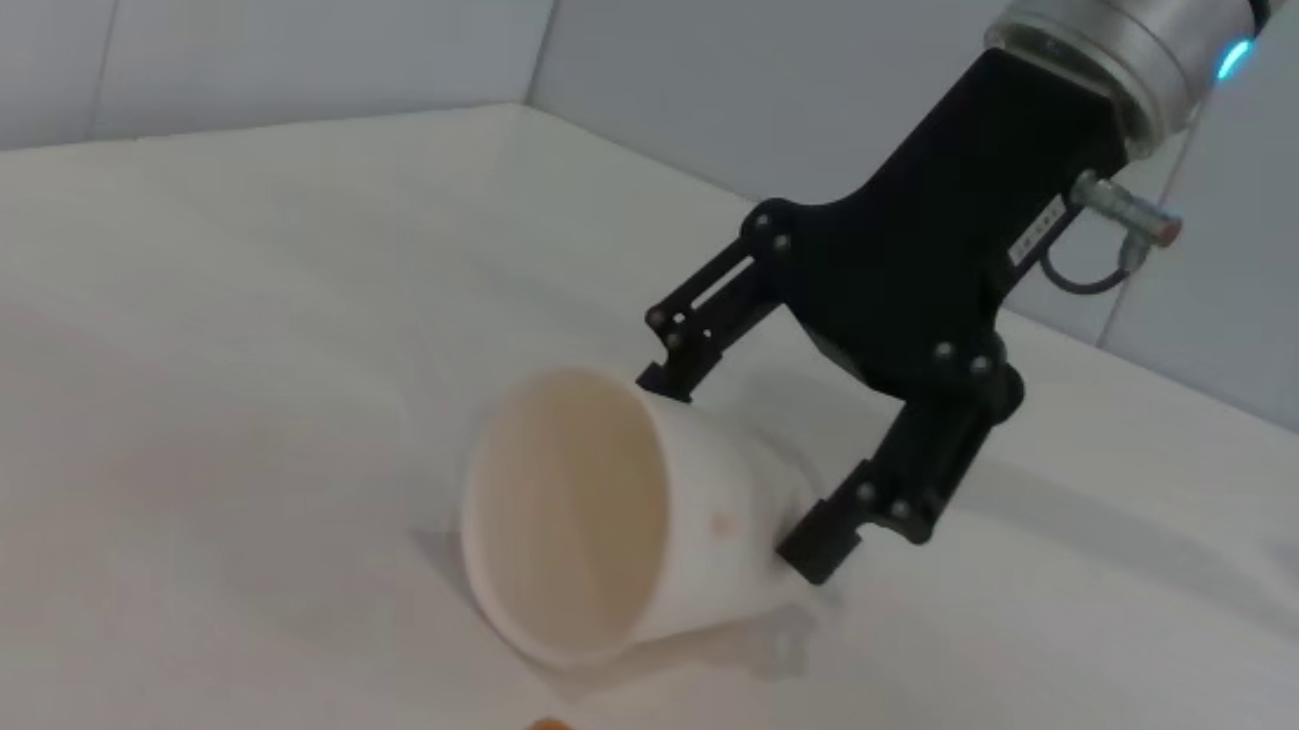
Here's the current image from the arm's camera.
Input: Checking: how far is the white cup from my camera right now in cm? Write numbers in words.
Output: Thirty-six centimetres.
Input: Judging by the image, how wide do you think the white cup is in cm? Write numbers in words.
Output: Nine centimetres.
